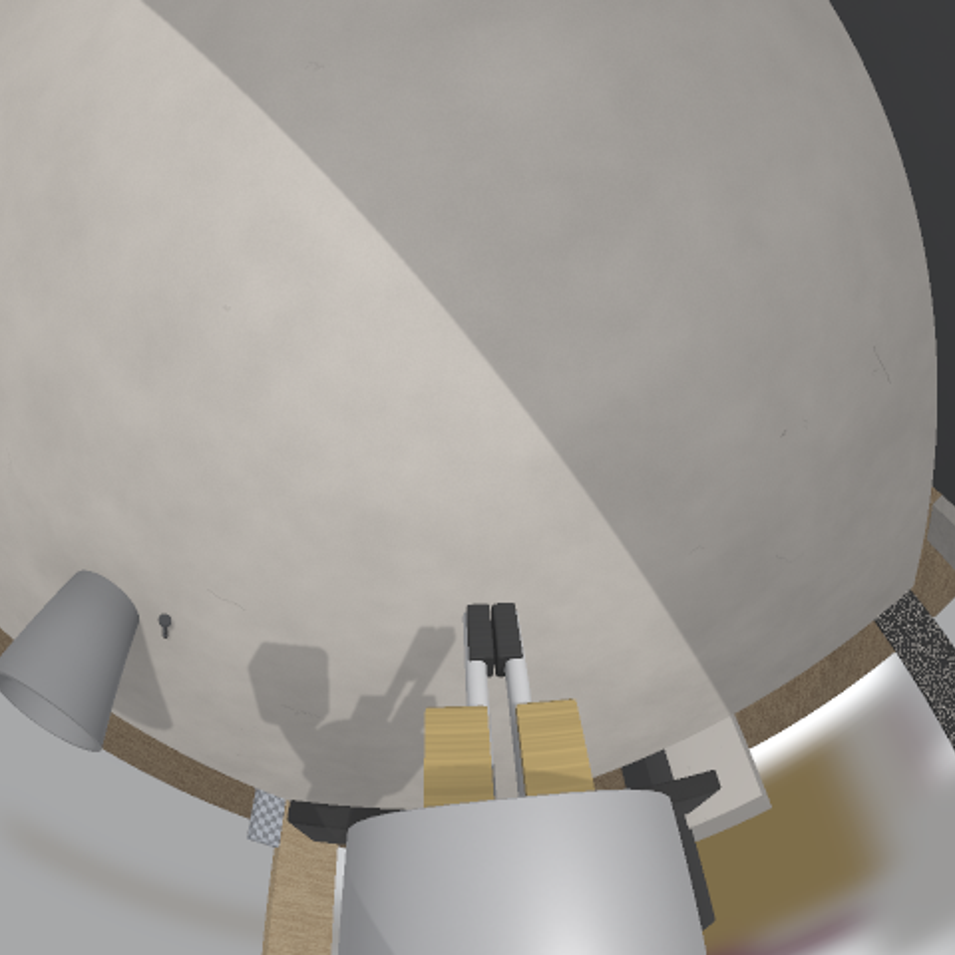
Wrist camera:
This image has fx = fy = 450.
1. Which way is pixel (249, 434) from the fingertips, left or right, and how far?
Left: 3.2 inches.
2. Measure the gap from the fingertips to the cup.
Approximately 7.2 inches.
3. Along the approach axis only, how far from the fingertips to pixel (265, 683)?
Approximately 1.3 inches.
